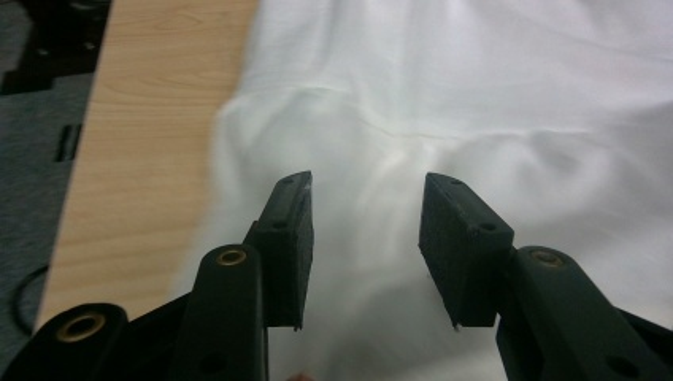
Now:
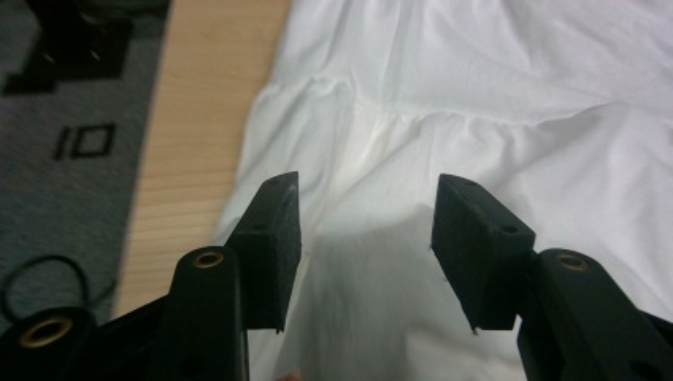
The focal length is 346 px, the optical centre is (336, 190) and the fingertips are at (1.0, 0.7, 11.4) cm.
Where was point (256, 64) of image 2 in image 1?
[221, 64]
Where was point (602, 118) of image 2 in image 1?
out of view
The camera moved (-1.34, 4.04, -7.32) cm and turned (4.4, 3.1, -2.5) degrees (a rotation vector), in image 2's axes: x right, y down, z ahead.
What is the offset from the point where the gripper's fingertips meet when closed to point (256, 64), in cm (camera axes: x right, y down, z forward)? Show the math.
Same point in image 1: (221, 64)
Lens distortion: small
With the camera's turn undone = (221, 64) rotated by (-4.4, -3.1, 2.5) degrees = (208, 86)
Shift in x = 208 - 256 = -48 px
Pixels from centre = 208 - 336 = -128 px
Depth = (focal length * move right - pixels from centre * move ahead) / shift = (346 * (-1.34) - (-128) * (-7.32)) / (-48) = (-463.64 - 936.96) / (-48) = -1400.6 / (-48) = 29.2 cm
Right of the camera ≈ -6.8 cm
Down from the camera ≈ -10.8 cm
Offset = (right, down, depth) - fingertips = (-6.8, -10.8, 29.2) - (1.0, 0.7, 11.4) = (-7.8, -11.5, 17.8) cm
If I closed now, would that point be between the fingertips? no
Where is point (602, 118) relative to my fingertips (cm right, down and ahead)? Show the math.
Same point in image 1: out of view, so can't triangulate
Depth ≈ 27.0 cm
Right of the camera ≈ 21.0 cm
Down from the camera ≈ -5.7 cm
Offset = (right, down, depth) - fingertips = (21.0, -5.7, 27.0) - (1.0, 0.7, 11.4) = (20.0, -6.4, 15.6) cm
If I closed now, would that point be between the fingertips? no
